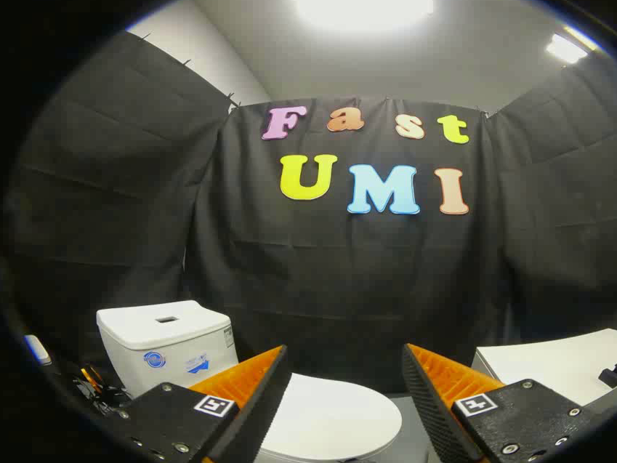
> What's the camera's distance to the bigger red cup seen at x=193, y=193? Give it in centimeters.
I don't see the bigger red cup anywhere in the frame.
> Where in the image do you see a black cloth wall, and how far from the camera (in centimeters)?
x=346, y=283, 106.7 centimetres
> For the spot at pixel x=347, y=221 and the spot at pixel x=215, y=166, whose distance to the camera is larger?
The spot at pixel x=215, y=166 is further.
